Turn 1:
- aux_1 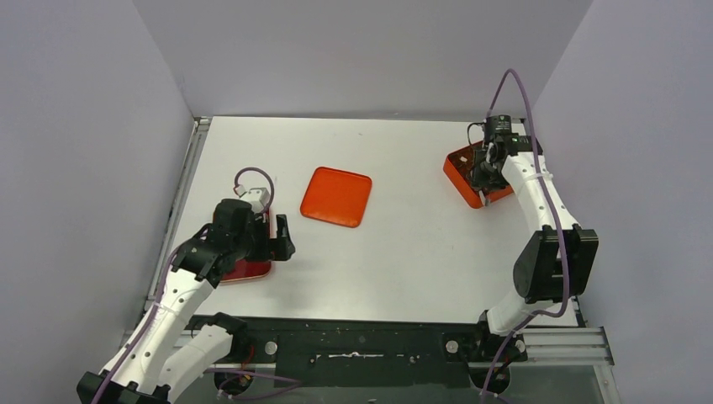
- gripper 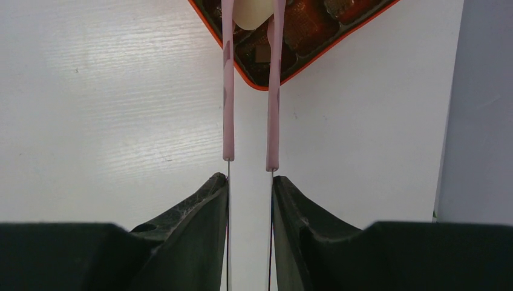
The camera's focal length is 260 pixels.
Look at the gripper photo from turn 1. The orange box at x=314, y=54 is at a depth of 21.7 centimeters.
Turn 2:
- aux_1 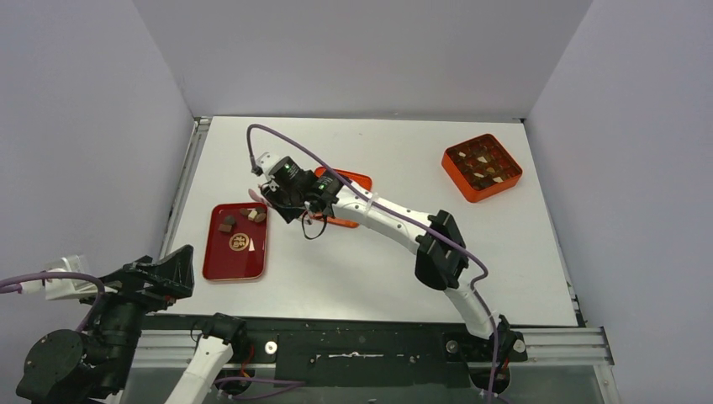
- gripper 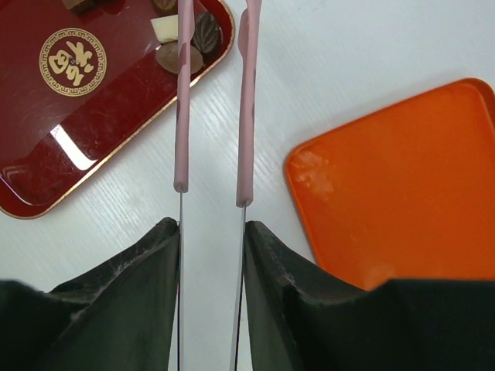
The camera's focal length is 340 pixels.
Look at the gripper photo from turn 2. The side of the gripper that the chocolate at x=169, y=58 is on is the left.
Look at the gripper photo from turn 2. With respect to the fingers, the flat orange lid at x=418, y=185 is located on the right.
